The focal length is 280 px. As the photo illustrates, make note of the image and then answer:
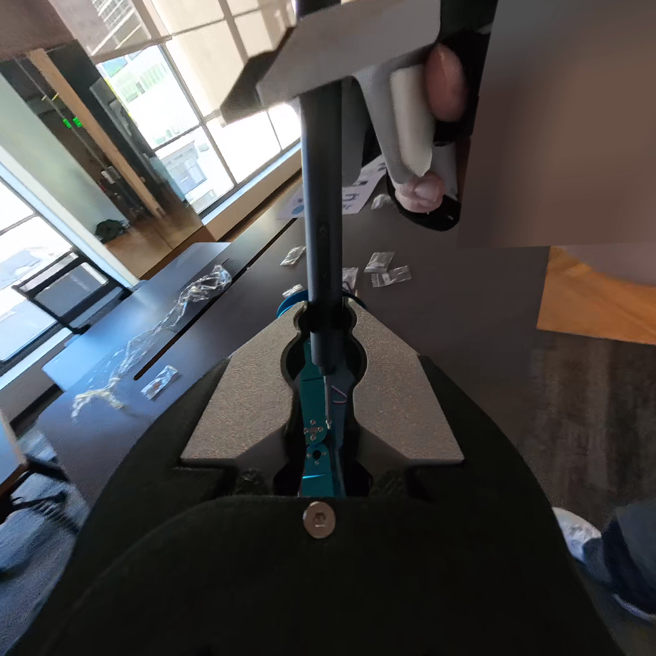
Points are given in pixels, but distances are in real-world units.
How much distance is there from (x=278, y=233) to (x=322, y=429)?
0.633 meters

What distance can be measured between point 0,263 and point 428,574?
3777mm

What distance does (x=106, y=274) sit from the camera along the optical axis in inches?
80.76

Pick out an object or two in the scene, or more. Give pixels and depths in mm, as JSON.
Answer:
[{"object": "teal-blue metal bracket assembly", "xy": [314, 458], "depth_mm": 247}, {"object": "dark grey powered screwdriver", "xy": [321, 220], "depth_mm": 116}, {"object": "dark table", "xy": [443, 319], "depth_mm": 380}]

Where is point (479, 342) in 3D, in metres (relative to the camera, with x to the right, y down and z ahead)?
(0.187, 0.018, 0.339)

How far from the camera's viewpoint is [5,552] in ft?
5.196

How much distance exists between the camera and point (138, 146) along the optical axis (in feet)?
8.264

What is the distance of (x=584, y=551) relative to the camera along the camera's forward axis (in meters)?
0.841

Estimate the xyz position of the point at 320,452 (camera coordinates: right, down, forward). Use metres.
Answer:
(-0.006, 0.112, 0.247)

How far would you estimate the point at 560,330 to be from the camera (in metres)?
1.394

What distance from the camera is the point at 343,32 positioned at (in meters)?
0.081

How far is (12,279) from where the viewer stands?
248.1cm

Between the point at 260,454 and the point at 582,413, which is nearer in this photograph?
the point at 260,454

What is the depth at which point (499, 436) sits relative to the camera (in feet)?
0.225

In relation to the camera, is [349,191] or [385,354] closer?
[385,354]

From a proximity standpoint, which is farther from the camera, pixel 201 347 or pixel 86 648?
pixel 201 347

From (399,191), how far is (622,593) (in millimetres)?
1169

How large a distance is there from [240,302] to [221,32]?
193.56 inches
